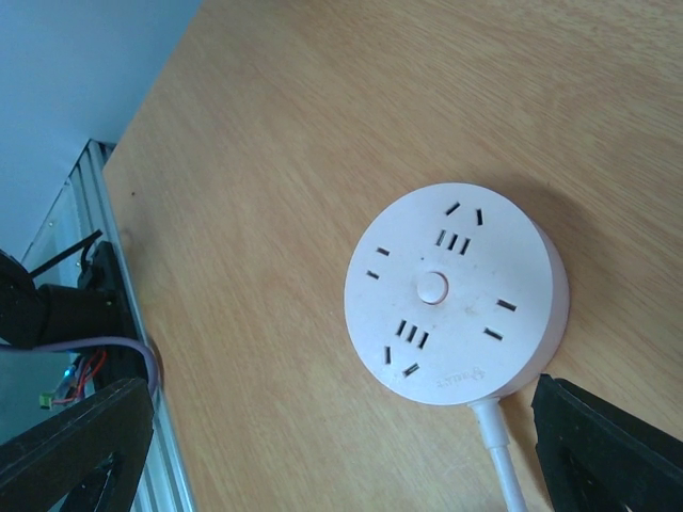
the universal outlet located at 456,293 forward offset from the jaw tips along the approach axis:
8cm
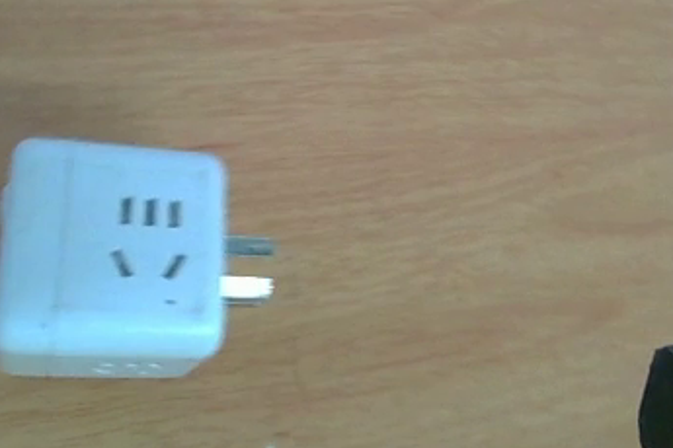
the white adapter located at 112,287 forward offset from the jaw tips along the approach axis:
8cm
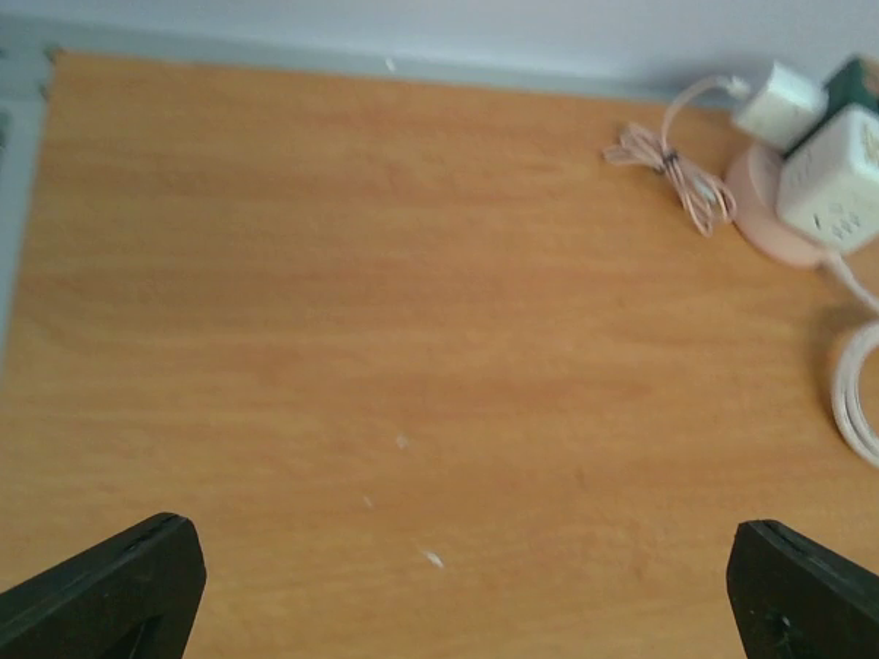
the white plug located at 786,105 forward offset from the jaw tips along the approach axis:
33cm
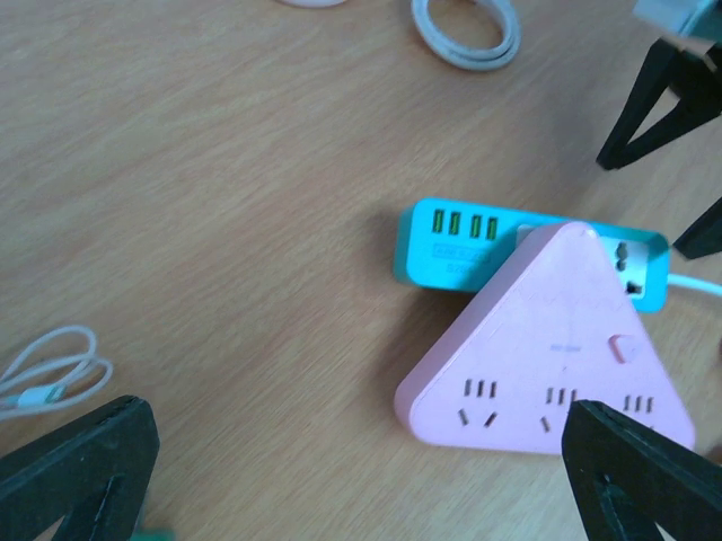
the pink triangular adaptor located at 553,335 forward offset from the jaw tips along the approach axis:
11cm
